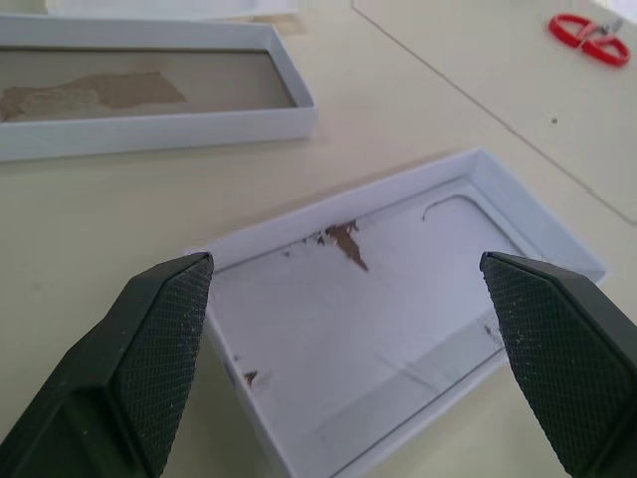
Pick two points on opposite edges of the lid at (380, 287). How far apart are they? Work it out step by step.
True size ≈ 10.8 cm
Edges: (316, 204), (462, 395)
Apparent size = sqrt((462 - 316)^2 + (395 - 204)^2) = 240 px
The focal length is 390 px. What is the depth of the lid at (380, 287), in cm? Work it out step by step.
Depth = focal length * true size / apparent size = 390 * 10.8 / 240 = 17.6 cm
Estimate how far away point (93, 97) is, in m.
0.225
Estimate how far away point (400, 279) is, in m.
0.203
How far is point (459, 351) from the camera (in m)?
0.184
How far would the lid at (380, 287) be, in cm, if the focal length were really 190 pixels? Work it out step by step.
Depth = focal length * true size / apparent size = 190 * 10.8 / 240 = 8.6 cm
